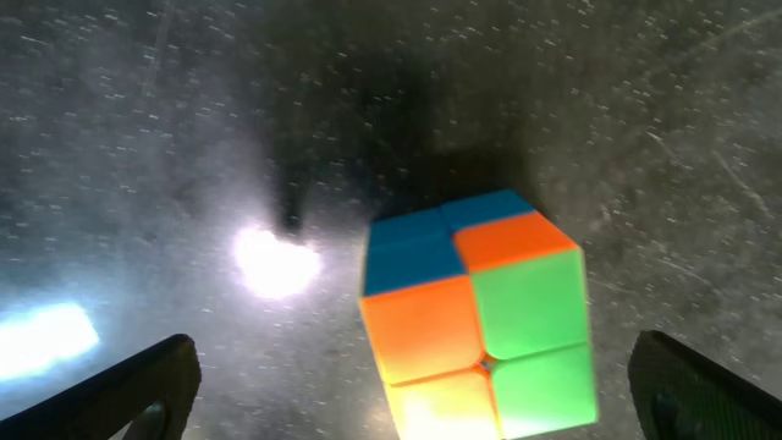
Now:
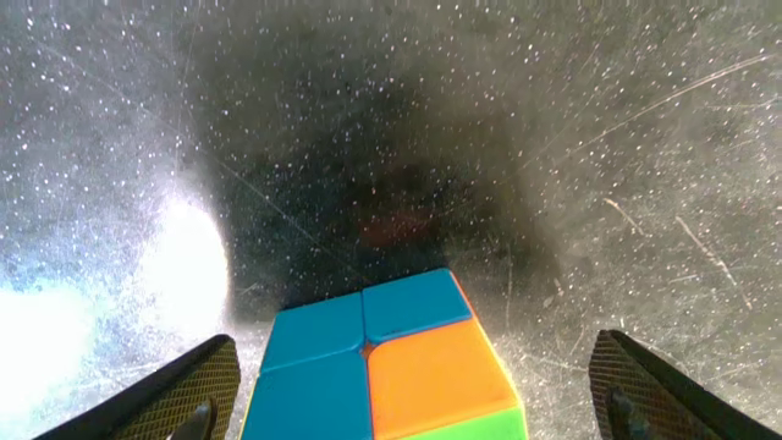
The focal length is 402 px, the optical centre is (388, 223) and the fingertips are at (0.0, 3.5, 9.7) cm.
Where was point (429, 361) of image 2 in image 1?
[503, 234]
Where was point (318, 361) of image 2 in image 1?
[413, 242]
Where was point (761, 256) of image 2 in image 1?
out of view
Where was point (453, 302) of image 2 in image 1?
[518, 205]
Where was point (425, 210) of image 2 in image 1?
[494, 139]
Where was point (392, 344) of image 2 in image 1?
[471, 230]
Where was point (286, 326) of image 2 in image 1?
[381, 229]
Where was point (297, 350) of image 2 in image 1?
[394, 238]
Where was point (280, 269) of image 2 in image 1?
[373, 186]
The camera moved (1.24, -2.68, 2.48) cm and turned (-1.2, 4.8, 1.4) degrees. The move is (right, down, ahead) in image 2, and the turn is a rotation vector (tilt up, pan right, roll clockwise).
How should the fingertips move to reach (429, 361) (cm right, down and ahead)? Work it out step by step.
In image 1: (503, 234)
Lens distortion: small
With the camera's turn undone = (503, 234) rotated by (1.2, -4.8, -1.4) degrees = (467, 223)
Disparity in y = 223 - 361 = -138 px
Pixels from centre = 223 - 223 = 0 px
Depth = (focal length * move down - pixels from centre * move ahead) / disparity = (402 * (-2.68) - 0 * 2.48) / (-138) = (-1077.36 - 0) / (-138) = -1077.36 / (-138) = 7.8 cm
Right of the camera = (x - centre x) * depth / focal length = (429 - 388) * 7.8 / 402 = 0.8 cm
Down from the camera = (y - centre y) * depth / focal length = (361 - 223) * 7.8 / 402 = 2.7 cm
From the fingertips = (right, down, depth) - fingertips = (0.8, 2.7, 7.8) - (0.0, 3.5, 9.7) = (0.8, -0.8, -1.9) cm
Is that point where the fingertips would close? maybe
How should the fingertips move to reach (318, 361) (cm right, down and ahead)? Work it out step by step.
In image 1: (413, 242)
Lens distortion: small
With the camera's turn undone = (413, 242) rotated by (1.2, -4.8, -1.4) degrees = (380, 233)
Disparity in y = 233 - 361 = -128 px
Pixels from centre = 233 - 223 = 10 px
Depth = (focal length * move down - pixels from centre * move ahead) / disparity = (402 * (-2.68) - 10 * 2.48) / (-128) = (-1077.36 - 24.8) / (-128) = -1102.16 / (-128) = 8.6 cm
Right of the camera = (x - centre x) * depth / focal length = (318 - 388) * 8.6 / 402 = -1.5 cm
Down from the camera = (y - centre y) * depth / focal length = (361 - 223) * 8.6 / 402 = 3.0 cm
From the fingertips = (right, down, depth) - fingertips = (-1.5, 3.0, 8.6) - (0.0, 3.5, 9.7) = (-1.5, -0.5, -1.1) cm
Is that point where the fingertips would close? yes
